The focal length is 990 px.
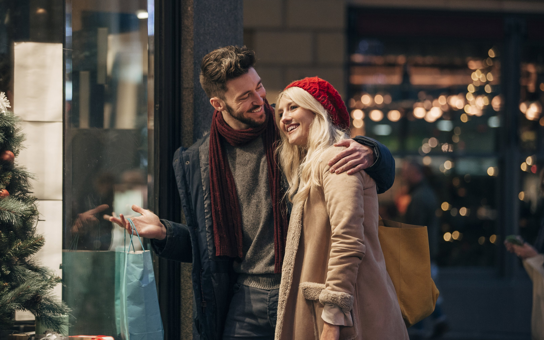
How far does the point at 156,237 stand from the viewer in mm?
5098

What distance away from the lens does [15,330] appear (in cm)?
504

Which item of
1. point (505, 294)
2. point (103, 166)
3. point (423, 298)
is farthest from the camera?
point (505, 294)

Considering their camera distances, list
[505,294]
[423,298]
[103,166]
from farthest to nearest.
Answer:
[505,294]
[103,166]
[423,298]

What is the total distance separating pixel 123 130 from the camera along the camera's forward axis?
628 centimetres

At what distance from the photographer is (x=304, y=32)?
47.6 ft

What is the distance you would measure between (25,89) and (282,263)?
1810 mm

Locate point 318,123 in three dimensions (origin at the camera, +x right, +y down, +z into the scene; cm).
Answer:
(21, -21, 439)

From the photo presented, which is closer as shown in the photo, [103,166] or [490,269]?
[103,166]

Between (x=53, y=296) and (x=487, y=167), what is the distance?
40.1 feet

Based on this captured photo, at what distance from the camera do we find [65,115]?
18.5 feet

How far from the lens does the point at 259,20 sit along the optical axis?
14500 mm

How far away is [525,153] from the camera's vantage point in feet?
53.9

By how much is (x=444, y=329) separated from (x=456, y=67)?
6.14 m

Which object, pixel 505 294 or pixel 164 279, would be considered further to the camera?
pixel 505 294

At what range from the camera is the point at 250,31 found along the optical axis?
14.6 meters

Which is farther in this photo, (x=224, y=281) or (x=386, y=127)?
(x=386, y=127)

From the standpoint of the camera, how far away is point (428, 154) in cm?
1636

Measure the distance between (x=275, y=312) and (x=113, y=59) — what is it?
2.31m

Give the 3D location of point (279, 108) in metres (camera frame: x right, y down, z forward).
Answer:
(0.04, -0.29, 4.62)

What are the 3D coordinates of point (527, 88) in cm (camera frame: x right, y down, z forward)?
(425, -135, 1639)

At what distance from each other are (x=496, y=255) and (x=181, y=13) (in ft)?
36.1

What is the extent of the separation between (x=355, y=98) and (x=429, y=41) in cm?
153
